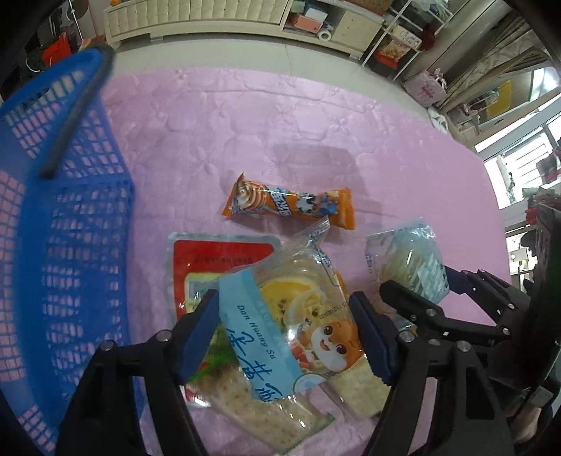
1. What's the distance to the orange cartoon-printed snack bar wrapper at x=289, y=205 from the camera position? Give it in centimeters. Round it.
about 16 centimeters
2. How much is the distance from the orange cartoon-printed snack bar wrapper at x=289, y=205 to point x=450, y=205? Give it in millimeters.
about 277 millimeters
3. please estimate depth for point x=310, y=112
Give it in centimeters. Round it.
about 22 centimeters
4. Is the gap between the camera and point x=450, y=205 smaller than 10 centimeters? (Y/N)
N
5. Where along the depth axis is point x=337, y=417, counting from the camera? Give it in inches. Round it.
about 6 inches
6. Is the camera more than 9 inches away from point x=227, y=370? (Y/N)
N
